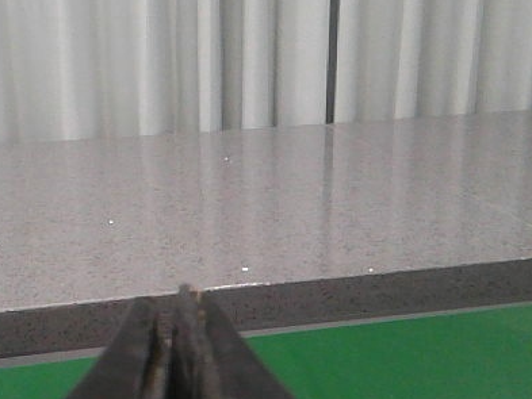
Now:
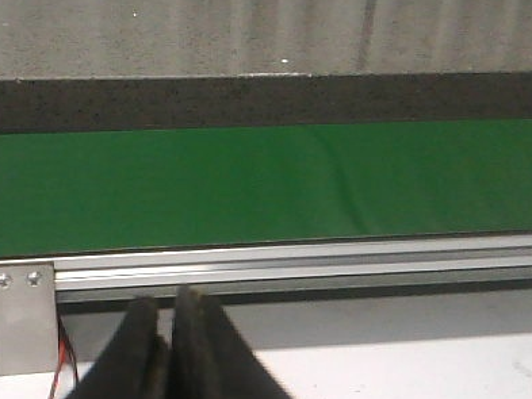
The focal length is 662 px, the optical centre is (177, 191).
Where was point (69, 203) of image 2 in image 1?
out of view
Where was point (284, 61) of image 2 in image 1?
[245, 269]
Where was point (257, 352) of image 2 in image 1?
out of view
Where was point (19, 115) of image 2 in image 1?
[10, 342]
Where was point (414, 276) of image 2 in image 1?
out of view
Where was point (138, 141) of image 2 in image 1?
hidden
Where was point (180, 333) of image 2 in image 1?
on the gripper
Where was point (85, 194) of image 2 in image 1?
out of view
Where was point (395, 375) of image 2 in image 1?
out of view
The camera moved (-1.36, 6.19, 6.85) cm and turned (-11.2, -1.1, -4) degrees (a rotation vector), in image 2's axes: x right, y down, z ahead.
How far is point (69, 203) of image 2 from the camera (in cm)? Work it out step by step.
In image 1: out of view, so can't triangulate
Depth by eye ≈ 37.1 cm
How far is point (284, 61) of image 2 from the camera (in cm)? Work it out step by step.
In image 1: (245, 269)
Lens distortion: small
With the camera's turn undone = (245, 269) rotated by (11.2, 1.1, 4) degrees = (256, 144)
Shift in y = 144 - 61 = 83 px
Pixels from centre = 144 - 191 = -47 px
Depth = (focal length × move down - pixels from centre × move ahead) / shift = (662 × 6.19 - (-47) × 6.85) / 83 = (4097.78 - (-321.95)) / 83 = 4419.73 / 83 = 53.2 cm
